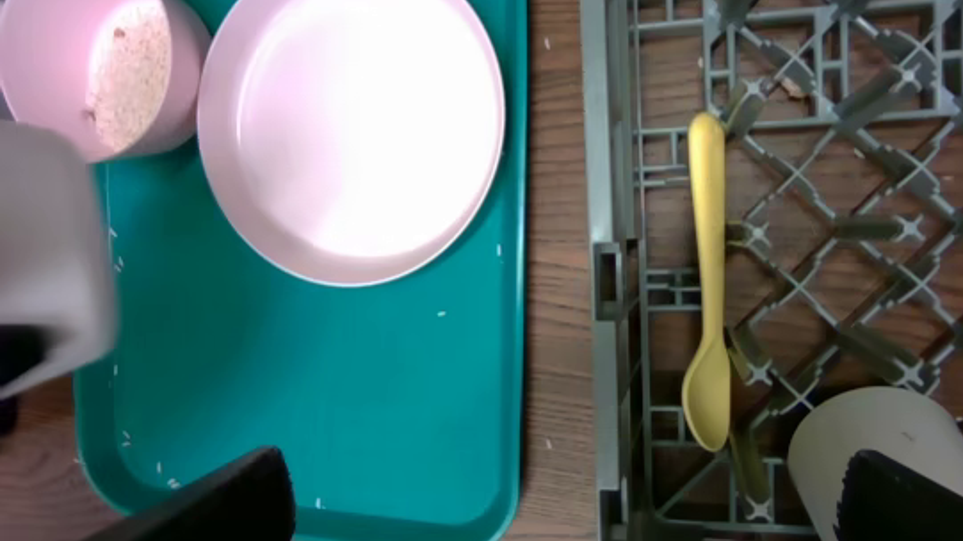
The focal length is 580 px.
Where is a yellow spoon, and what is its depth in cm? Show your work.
Location: (705, 392)
Endpoints: (705, 447), (712, 116)
Apparent span = √((712 − 705)² + (447 − 116)²) = 331 px
True span ≈ 14.5 cm
Depth = focal length × true span ÷ apparent span = 580 × 14.5 ÷ 331 = 25.4 cm
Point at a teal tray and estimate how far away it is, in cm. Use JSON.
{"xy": [353, 376], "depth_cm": 35.0}
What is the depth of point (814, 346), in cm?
29.6
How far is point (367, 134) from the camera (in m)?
0.335
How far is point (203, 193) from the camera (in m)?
0.362
